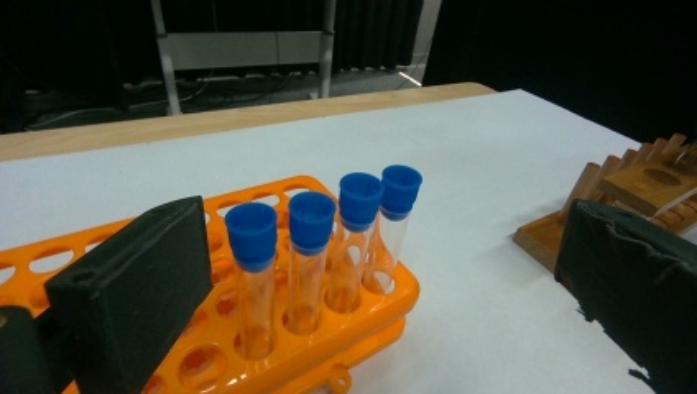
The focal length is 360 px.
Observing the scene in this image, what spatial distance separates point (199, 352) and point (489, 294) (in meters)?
0.19

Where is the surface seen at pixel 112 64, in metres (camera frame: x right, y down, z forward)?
(-0.896, -0.505, 1.342)

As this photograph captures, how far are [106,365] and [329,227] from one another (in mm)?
75

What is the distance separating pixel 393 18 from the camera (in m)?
2.37

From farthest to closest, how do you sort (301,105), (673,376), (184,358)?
(301,105), (184,358), (673,376)

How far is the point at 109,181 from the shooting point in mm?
300

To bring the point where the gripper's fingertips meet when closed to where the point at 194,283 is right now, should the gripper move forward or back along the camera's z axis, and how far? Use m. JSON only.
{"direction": "back", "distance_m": 0.035}

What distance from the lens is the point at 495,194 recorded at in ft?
1.17

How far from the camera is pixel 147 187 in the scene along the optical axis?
0.30 metres

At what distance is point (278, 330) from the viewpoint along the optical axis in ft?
0.52

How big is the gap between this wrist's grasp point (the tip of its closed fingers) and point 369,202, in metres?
0.02

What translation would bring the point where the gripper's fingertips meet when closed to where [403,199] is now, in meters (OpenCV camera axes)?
(0.012, -0.007, 0.029)

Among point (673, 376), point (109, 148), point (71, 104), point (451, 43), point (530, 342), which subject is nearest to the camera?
point (673, 376)

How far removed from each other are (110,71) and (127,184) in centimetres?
137.0

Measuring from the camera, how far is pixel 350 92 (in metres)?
2.18

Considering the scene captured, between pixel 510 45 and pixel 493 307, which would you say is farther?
pixel 510 45

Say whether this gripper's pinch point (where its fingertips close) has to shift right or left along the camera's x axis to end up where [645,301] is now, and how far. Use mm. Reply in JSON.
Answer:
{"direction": "right", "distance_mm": 43}

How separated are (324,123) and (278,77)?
6.460 ft

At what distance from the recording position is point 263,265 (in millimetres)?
118

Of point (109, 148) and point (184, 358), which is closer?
point (184, 358)

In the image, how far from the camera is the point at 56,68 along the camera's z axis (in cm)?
145.7

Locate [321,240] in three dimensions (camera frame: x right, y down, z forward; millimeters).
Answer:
(-10, 15, 124)

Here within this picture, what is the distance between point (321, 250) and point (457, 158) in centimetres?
31.5

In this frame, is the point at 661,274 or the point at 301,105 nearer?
the point at 661,274

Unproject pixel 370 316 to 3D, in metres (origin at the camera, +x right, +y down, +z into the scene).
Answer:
(0.010, 0.057, 0.170)

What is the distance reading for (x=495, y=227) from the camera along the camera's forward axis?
314mm

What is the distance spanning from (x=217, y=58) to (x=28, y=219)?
1537mm
